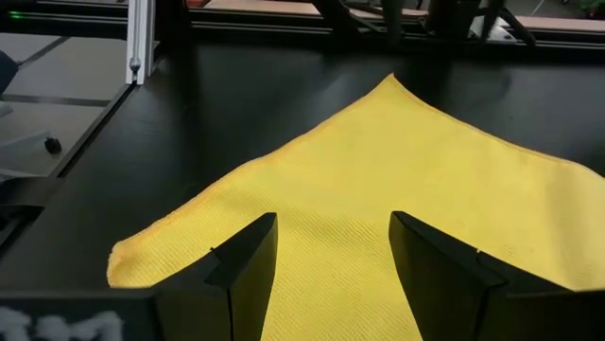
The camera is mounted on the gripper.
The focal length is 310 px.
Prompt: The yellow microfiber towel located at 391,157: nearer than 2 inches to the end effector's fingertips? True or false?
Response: false

